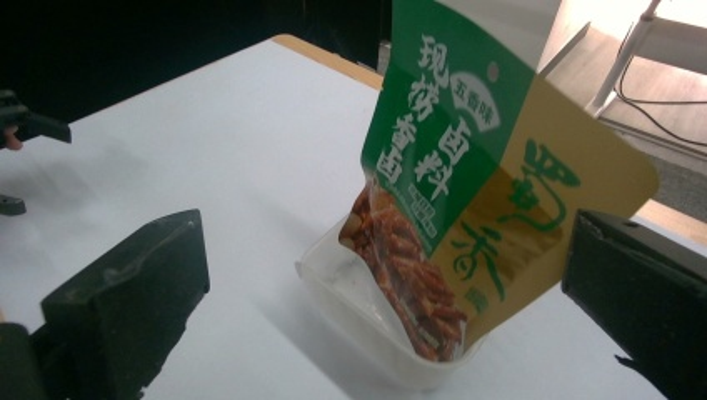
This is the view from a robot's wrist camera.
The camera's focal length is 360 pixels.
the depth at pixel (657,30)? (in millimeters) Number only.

1288

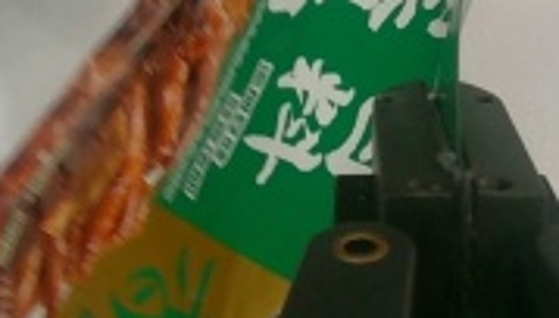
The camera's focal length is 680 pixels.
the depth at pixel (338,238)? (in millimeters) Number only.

75

